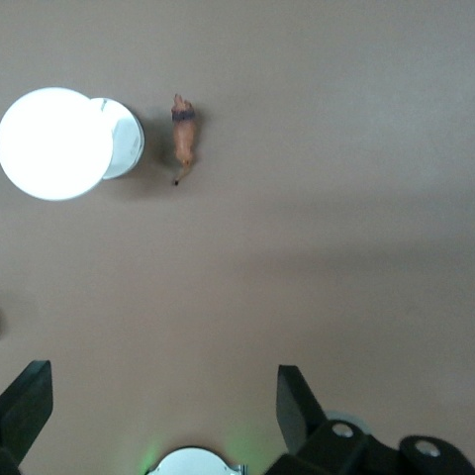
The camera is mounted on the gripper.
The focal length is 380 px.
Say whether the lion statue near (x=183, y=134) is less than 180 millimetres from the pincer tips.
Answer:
no
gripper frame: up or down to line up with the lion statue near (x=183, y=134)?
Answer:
up
